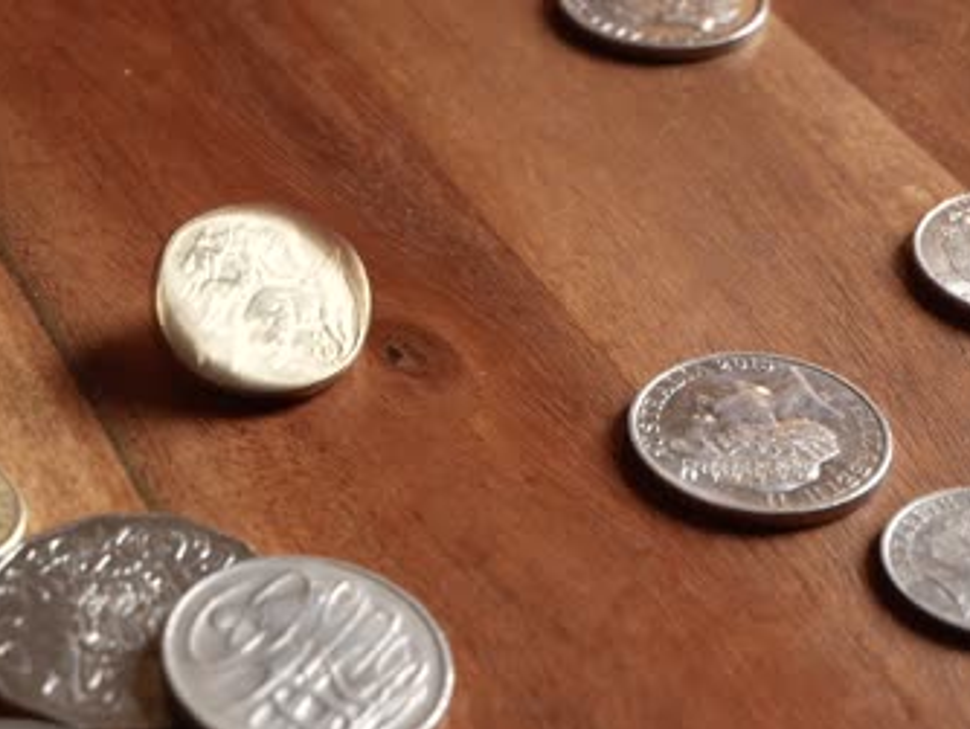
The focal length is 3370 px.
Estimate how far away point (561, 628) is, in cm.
35.0
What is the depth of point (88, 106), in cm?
42.3
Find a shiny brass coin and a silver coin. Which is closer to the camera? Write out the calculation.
Shiny brass coin: pixel (262, 300), depth ≈ 38.1 cm
Silver coin: pixel (91, 620), depth ≈ 34.5 cm
Compare the depths: 34.5 < 38.1
Answer: silver coin
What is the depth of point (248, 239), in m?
0.386
